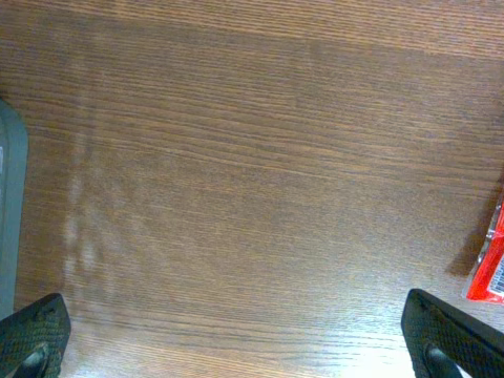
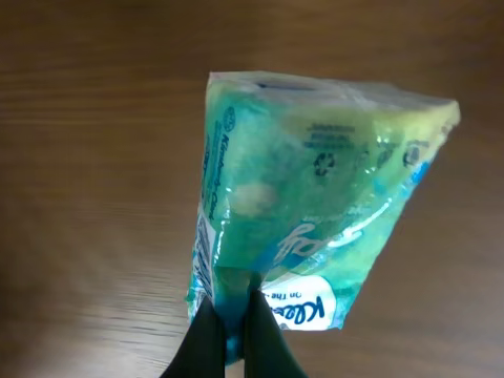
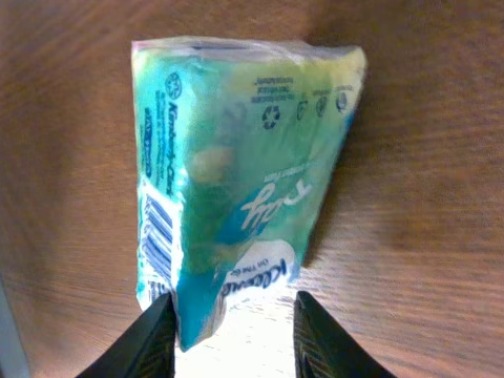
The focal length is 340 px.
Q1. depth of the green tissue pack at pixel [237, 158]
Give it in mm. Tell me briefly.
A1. Roughly 71 millimetres from the viewpoint.

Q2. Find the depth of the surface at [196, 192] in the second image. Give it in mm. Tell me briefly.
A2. Close to 204 millimetres.

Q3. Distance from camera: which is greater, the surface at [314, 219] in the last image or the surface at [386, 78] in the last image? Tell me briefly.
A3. The surface at [314, 219] in the last image lies farther out.

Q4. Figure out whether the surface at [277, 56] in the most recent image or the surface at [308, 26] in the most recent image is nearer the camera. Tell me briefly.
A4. The nearer one is the surface at [277, 56] in the most recent image.

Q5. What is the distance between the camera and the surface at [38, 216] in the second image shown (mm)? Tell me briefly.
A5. It's 246 millimetres away.

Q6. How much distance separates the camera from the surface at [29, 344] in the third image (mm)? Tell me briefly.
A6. Estimated at 386 millimetres.

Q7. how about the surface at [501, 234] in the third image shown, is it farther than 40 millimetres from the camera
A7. yep

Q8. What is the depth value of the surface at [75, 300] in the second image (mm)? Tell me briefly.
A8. About 261 millimetres.

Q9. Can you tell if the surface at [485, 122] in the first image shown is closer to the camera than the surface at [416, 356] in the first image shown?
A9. nope

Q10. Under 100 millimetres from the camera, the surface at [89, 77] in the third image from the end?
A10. nope

